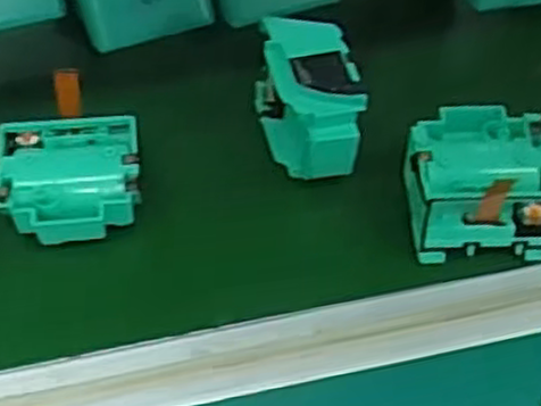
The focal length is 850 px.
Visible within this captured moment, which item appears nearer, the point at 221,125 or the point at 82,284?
the point at 82,284

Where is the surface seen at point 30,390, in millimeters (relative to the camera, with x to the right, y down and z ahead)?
(-118, 92, 412)

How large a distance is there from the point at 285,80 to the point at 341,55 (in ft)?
0.110

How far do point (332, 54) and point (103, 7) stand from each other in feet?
0.488

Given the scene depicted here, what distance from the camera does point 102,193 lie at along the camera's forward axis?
1.434 feet

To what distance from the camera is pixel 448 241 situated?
0.461m

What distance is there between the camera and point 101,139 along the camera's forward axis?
0.455 meters

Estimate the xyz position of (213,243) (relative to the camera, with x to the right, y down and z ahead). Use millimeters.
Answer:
(-33, 23, 485)

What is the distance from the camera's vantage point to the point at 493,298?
0.455 m

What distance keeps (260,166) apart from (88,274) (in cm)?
12.0

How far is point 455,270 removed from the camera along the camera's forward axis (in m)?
0.465

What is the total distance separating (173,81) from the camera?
0.553 m

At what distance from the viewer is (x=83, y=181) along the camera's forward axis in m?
0.442

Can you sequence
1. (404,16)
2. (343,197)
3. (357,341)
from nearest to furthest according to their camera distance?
(357,341)
(343,197)
(404,16)

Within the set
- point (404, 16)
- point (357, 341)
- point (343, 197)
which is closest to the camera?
point (357, 341)

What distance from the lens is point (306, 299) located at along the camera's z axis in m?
0.469

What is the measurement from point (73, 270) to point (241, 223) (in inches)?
3.89

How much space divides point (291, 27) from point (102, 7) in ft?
0.404

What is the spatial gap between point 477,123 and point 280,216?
123 mm

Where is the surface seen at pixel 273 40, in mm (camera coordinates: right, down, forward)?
(2, -87, 455)

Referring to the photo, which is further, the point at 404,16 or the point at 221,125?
the point at 404,16

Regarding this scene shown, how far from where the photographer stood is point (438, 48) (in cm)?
55.1

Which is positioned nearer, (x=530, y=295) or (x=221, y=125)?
(x=530, y=295)
